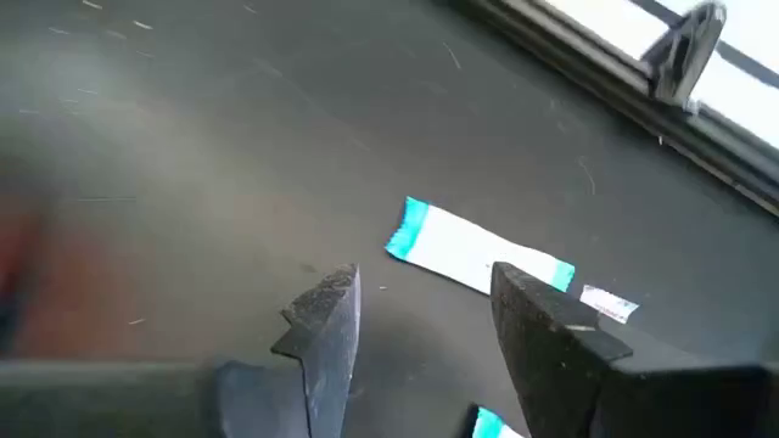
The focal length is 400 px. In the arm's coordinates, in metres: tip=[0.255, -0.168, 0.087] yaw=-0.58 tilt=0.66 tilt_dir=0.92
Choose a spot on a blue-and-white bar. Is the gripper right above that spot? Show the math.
Blue-and-white bar: at (477, 260)
Going straight down, the gripper lands at: (397, 307)
Gap right in the image ≈ 0.042 m
Gap up in the image ≈ 0.025 m
Image right, in the arm's axes = (cos(yaw), sin(yaw)) = (cos(-0.58), sin(-0.58)) = (0.836, -0.548)
Image up, in the arm's axes = (-sin(yaw), cos(yaw)) = (0.548, 0.836)
Move = gap right · image right + gap up · image up = 0.042 · (0.836, -0.548) + 0.025 · (0.548, 0.836) = (0.049, -0.002) m
Target = tip + move = (0.255, -0.168) + (0.049, -0.002) = (0.304, -0.170) m
Distance to move = √(0.049² + (-0.002)²) = 0.049 m
Lined up (within 0.02 m)? 0.049 ≥ 0.02, so no
